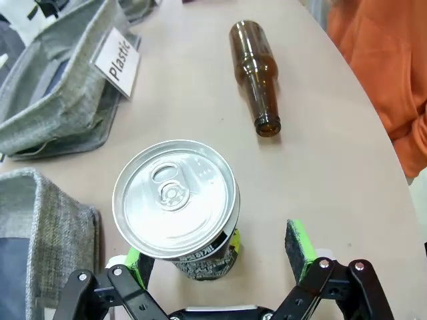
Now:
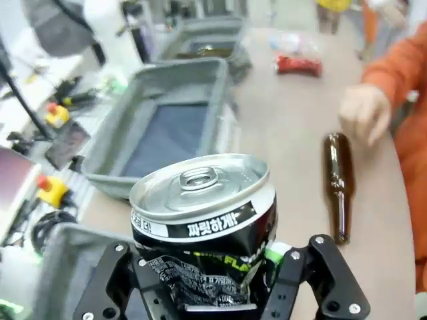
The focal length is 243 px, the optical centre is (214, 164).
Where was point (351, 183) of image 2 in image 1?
[269, 61]
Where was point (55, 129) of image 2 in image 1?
out of view
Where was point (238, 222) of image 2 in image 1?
moved
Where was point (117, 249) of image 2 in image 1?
on the gripper
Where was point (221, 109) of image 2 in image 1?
[103, 28]
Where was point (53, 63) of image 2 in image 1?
out of view
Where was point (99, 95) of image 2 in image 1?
hidden
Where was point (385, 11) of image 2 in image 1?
out of view
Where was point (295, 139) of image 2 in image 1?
[203, 48]
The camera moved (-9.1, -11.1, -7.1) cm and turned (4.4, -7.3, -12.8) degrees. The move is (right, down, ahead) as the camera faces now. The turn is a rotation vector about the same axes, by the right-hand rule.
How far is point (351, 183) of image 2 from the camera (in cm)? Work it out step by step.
Same point in image 1: (269, 61)
Lens distortion: too large to triangulate
Estimated depth: about 33.6 cm
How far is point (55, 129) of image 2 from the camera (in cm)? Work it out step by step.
Same point in image 1: out of view, so can't triangulate
Estimated depth: about 77.6 cm
